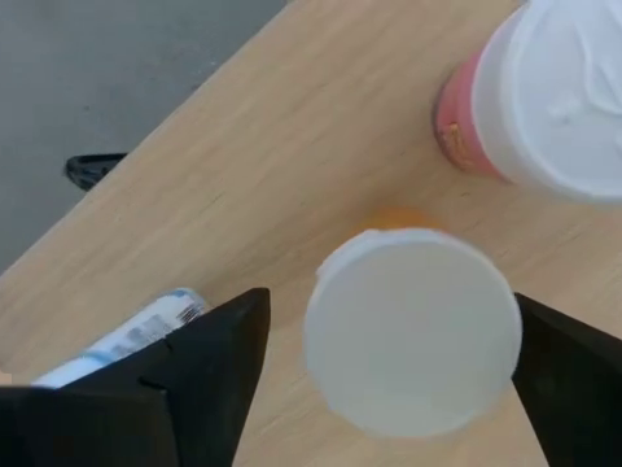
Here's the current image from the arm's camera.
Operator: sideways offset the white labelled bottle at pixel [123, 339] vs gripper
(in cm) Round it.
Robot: Left 7 centimeters.
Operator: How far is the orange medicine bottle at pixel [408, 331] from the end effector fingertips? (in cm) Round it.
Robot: 3 centimeters.
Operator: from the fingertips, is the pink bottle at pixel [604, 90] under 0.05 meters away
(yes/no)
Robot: No.
